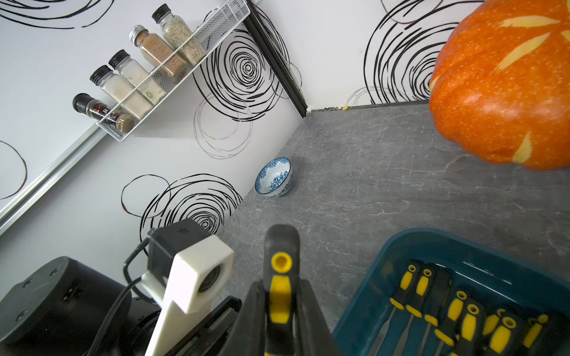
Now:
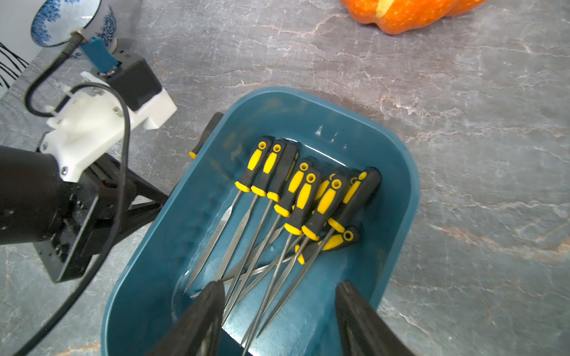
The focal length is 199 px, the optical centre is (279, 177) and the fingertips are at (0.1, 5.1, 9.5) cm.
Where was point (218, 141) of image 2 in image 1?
[378, 269]
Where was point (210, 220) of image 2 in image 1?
[369, 330]
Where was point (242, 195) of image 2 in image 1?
[397, 312]
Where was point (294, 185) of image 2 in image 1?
[454, 313]
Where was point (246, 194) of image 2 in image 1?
[401, 311]
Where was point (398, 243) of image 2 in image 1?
out of view
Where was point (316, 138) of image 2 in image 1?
[468, 267]
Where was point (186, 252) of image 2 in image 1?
[352, 354]
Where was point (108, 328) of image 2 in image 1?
out of view
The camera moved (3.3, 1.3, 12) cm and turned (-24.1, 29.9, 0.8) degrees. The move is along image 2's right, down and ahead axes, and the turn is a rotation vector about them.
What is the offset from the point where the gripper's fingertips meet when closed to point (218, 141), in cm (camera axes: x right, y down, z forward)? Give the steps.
In image 1: (378, 269)
Lens distortion: small
Corrected for the turn = (378, 269) rotated by (24.1, -29.9, -0.8) degrees = (263, 173)
Disparity in x = 263 - 218 = 45 px
Pixels from centre = 263 - 279 = -16 px
Depth = (focal length * move right - pixels from centre * move ahead) / disparity = (199 * 3.3 - (-16) * 12) / 45 = (656.7 - (-192)) / 45 = 848.7 / 45 = 18.9 cm
Right of the camera: about -5.8 cm
Down from the camera: about -3.2 cm
Offset = (right, down, depth) - fingertips = (-5.8, -3.2, 18.9) - (0.1, 5.1, 9.5) = (-5.9, -8.3, 9.4) cm
Would closing now pinch that exact spot? no
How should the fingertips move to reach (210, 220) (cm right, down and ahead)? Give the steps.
In image 1: (369, 330)
Lens distortion: small
Corrected for the turn = (369, 330) rotated by (24.1, -29.9, -0.8) degrees = (254, 217)
Disparity in x = 254 - 210 = 44 px
Pixels from centre = 254 - 279 = -25 px
Depth = (focal length * move right - pixels from centre * move ahead) / disparity = (199 * 3.3 - (-25) * 12) / 44 = (656.7 - (-300)) / 44 = 956.7 / 44 = 21.7 cm
Right of the camera: about -7.5 cm
Down from the camera: about 4.4 cm
Offset = (right, down, depth) - fingertips = (-7.5, 4.4, 21.7) - (0.1, 5.1, 9.5) = (-7.6, -0.7, 12.2) cm
Would closing now pinch that exact spot? no
